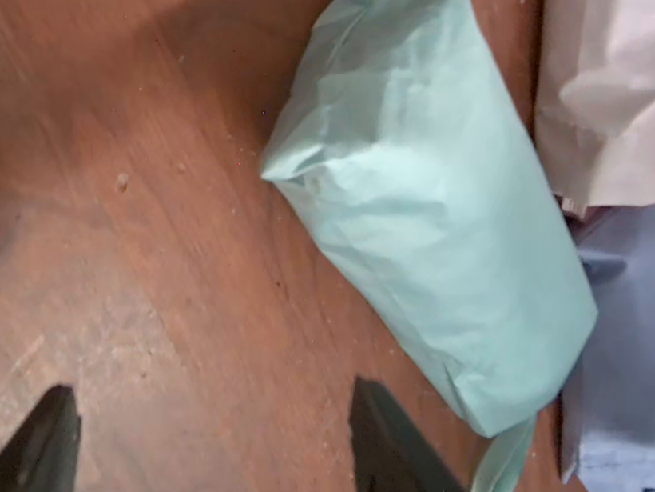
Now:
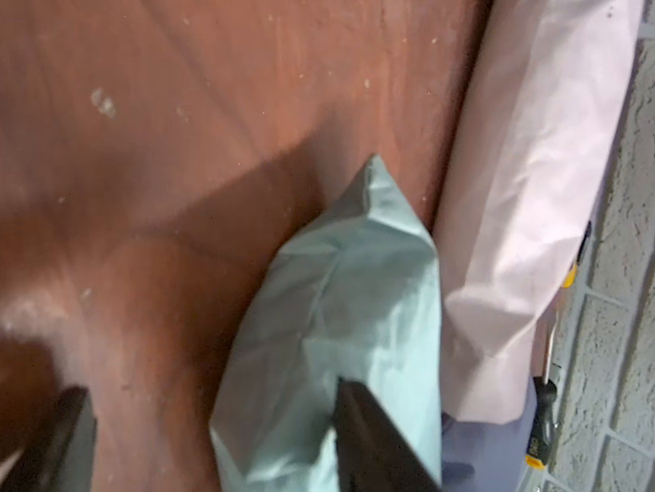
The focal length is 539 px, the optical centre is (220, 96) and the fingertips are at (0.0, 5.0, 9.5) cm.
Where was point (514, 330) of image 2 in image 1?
[639, 106]
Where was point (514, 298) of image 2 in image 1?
[635, 75]
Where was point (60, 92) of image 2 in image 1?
out of view
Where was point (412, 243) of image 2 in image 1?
out of view
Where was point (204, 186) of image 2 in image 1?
out of view
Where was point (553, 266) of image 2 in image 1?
out of view
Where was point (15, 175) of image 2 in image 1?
out of view
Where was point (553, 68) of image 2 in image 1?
out of view
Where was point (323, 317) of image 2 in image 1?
[340, 58]
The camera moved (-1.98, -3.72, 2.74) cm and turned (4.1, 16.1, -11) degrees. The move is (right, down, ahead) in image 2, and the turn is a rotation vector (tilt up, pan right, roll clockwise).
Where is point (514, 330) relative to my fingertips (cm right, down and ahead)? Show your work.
Match in image 1: (639, 106)
Lens distortion: small, but non-square pixels can throw off triangulation
Estimated depth ≈ 19.2 cm
Right of the camera ≈ 10.5 cm
Down from the camera ≈ 7.8 cm
From the fingertips = (right, down, depth) − fingertips = (10.5, 7.8, 19.2) − (0.0, 5.0, 9.5) = (10.5, 2.8, 9.7) cm
Between the fingers? no
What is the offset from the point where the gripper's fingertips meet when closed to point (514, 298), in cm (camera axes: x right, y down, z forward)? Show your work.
Match in image 1: (635, 75)
Lens distortion: small, but non-square pixels can throw off triangulation
Estimated depth ≈ 19.3 cm
Right of the camera ≈ 10.5 cm
Down from the camera ≈ 6.8 cm
From the fingertips = (right, down, depth) − fingertips = (10.5, 6.8, 19.3) − (0.0, 5.0, 9.5) = (10.5, 1.8, 9.8) cm
Between the fingers? no
